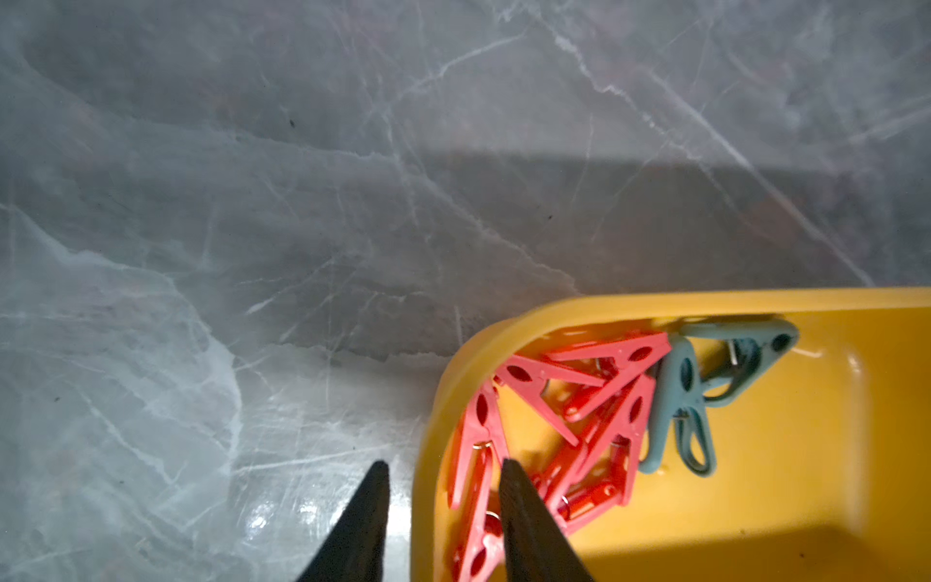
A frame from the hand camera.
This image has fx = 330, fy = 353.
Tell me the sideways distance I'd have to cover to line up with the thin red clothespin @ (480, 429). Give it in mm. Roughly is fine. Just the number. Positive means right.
12
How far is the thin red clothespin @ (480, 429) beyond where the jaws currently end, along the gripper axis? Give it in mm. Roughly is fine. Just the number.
31
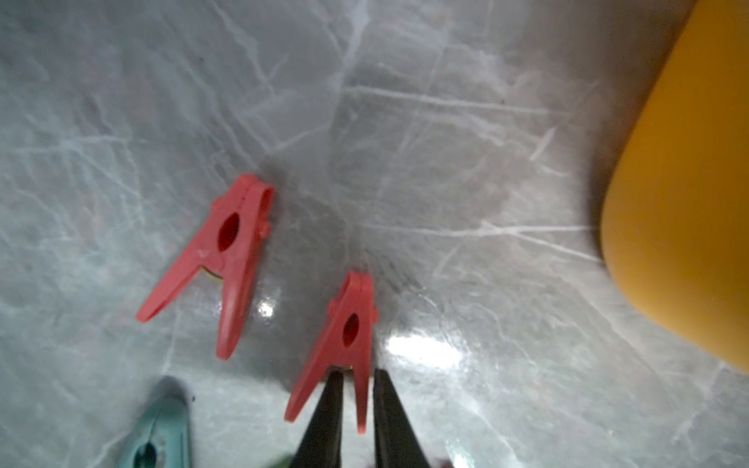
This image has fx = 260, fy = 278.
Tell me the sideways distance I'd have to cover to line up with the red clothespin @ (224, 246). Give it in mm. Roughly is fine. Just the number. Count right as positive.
-40
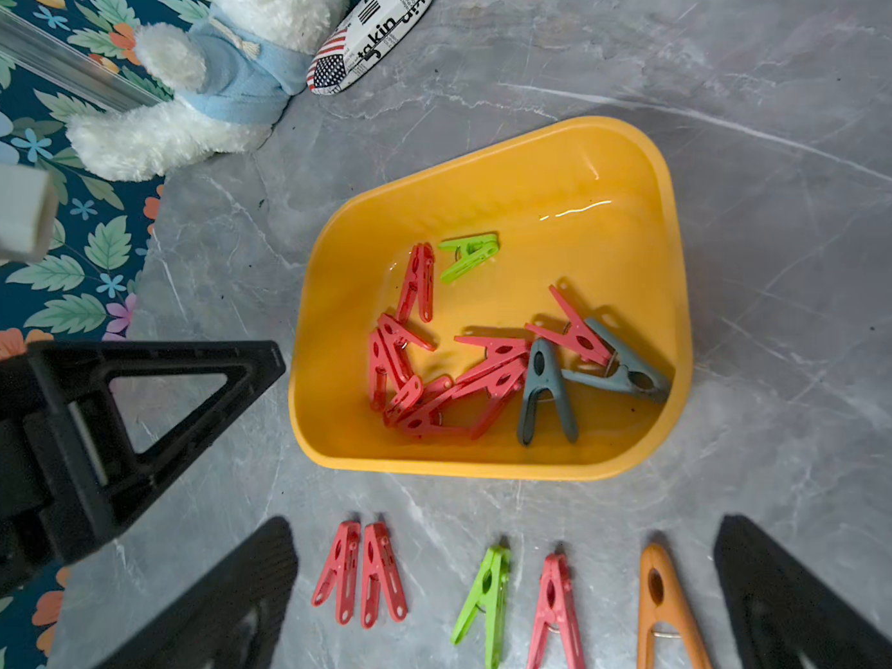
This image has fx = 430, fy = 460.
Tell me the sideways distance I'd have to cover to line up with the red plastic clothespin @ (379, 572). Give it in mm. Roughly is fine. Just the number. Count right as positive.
-73
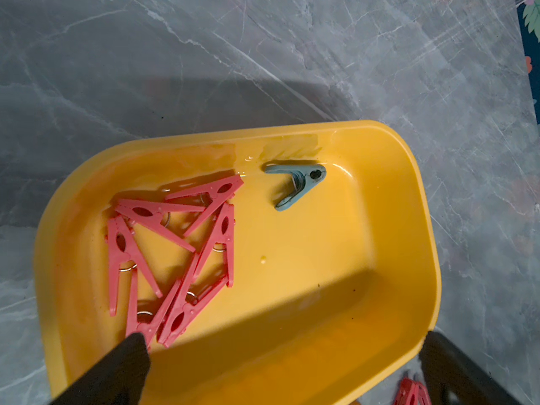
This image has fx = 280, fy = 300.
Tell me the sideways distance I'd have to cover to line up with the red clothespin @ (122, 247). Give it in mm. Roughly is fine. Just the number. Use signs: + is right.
-105
